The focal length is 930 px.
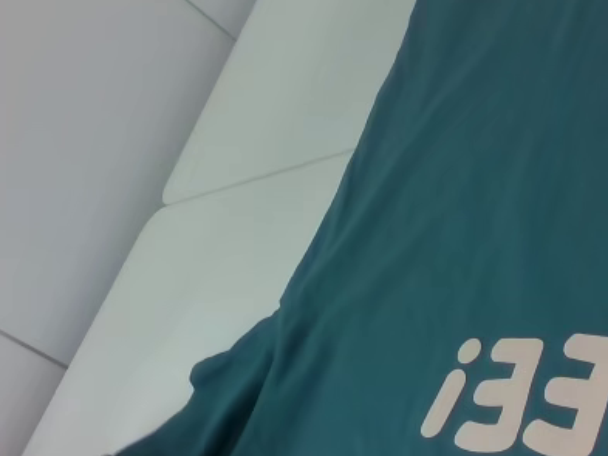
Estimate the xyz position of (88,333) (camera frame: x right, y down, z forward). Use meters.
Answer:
(-0.194, 0.095, 0.844)

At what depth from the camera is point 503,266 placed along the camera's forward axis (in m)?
0.443

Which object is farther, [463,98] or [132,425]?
[132,425]

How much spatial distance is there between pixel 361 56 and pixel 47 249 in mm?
357

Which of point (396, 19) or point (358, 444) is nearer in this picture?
point (358, 444)

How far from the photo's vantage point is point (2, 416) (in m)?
0.846

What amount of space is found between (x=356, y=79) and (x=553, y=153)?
0.847 feet

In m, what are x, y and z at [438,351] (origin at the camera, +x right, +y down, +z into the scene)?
(0.065, 0.059, 0.446)

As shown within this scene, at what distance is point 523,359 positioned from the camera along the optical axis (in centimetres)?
40.0

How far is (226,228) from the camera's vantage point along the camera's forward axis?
733 millimetres

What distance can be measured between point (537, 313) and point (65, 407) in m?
0.504

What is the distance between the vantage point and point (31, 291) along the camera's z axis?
33.99 inches

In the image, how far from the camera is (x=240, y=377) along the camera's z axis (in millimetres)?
568

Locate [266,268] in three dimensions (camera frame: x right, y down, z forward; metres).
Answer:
(-0.026, 0.028, 0.644)

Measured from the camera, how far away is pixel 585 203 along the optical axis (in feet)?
1.388

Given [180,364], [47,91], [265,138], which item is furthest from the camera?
[47,91]

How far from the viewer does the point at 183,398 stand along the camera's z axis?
0.636m

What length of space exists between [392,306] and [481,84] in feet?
0.476

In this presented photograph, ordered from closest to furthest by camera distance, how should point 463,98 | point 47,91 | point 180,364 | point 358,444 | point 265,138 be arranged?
point 358,444
point 463,98
point 180,364
point 265,138
point 47,91

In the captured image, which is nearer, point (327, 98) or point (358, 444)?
point (358, 444)

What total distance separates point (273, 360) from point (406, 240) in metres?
0.109

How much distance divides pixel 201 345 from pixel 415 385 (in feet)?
0.802

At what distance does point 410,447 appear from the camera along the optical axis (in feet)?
1.392
